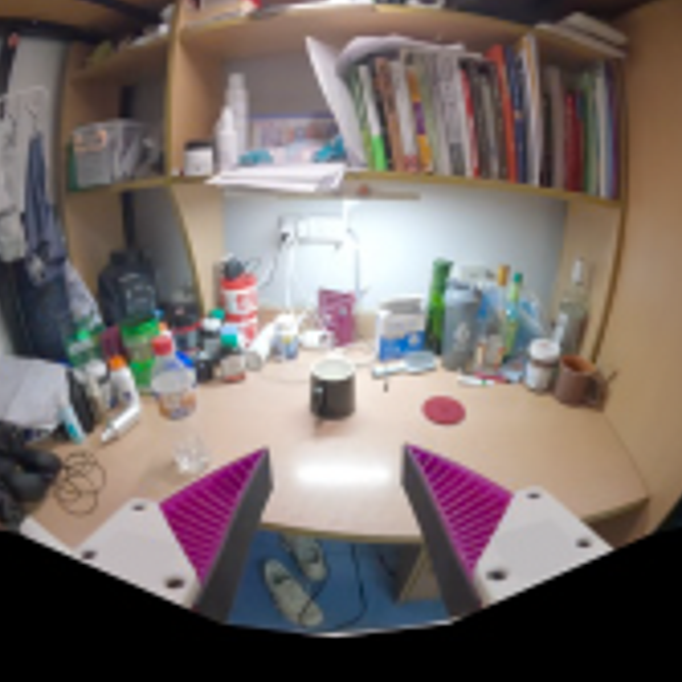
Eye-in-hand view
(1) How far off is the spot at x=283, y=381 from whoever took this picture?
(1) 33.4 inches
(2) 59.3 inches
Solution: (1) 33.4 inches
(2) Estimate the true distance between the spot at x=361, y=283 and the spot at x=414, y=557.
(1) 63.0 inches
(2) 33.5 inches
(3) 17.8 inches
Solution: (2) 33.5 inches
(3) Would the spot at x=434, y=116 be farther from the viewpoint than the spot at x=447, y=234?
(1) Yes
(2) No
Solution: (2) No
(4) Tell me how far into the scene the spot at x=414, y=557 sits, measured from the camera.
(1) 15.3 inches
(2) 33.6 inches
(3) 73.6 inches
Solution: (2) 33.6 inches
(5) Given 8 inches, is the spot at x=91, y=467 nearer the camera than that?
(1) Yes
(2) No
Solution: (2) No
